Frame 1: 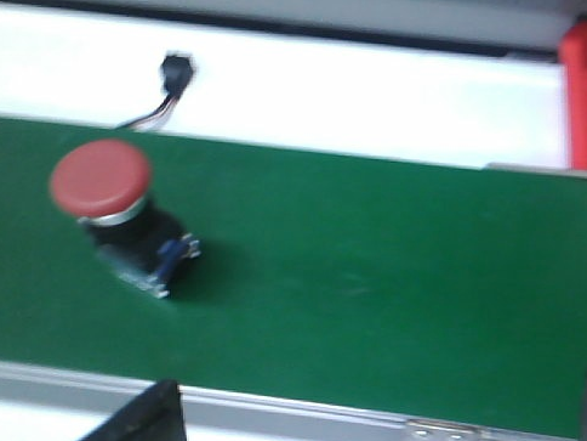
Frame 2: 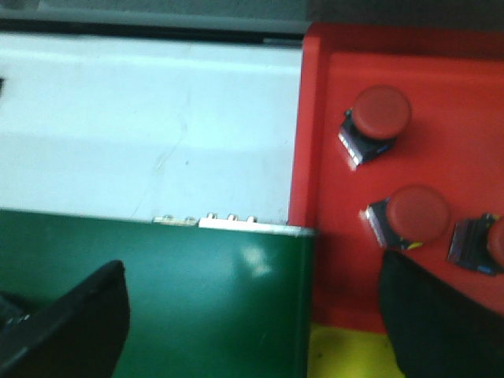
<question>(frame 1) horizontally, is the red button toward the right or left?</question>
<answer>left</answer>
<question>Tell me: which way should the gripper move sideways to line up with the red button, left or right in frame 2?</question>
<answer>right</answer>
